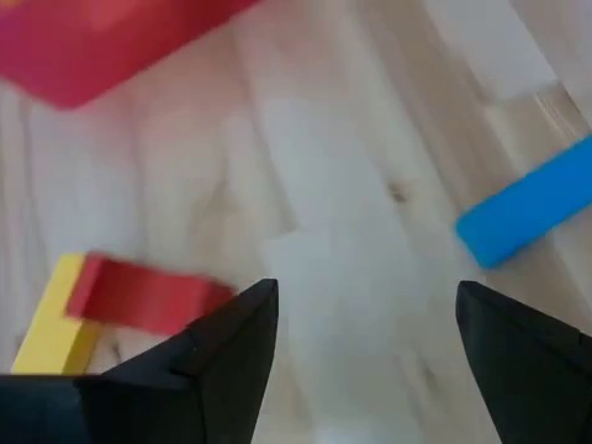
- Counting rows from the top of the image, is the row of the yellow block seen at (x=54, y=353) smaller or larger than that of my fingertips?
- larger
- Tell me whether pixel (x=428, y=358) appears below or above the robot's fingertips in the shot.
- below
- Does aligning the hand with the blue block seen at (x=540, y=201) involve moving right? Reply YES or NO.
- YES
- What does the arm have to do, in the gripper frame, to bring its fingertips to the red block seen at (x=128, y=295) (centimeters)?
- left: 10.3 centimeters; down: 3.6 centimeters; forward: 6.2 centimeters
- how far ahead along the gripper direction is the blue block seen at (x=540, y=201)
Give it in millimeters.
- 70 millimeters
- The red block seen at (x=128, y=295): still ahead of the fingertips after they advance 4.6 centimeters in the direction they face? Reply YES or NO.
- YES
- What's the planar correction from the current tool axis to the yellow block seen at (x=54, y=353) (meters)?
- left: 0.136 meters; down: 0.060 meters
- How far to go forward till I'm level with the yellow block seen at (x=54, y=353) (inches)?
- 2.0 inches
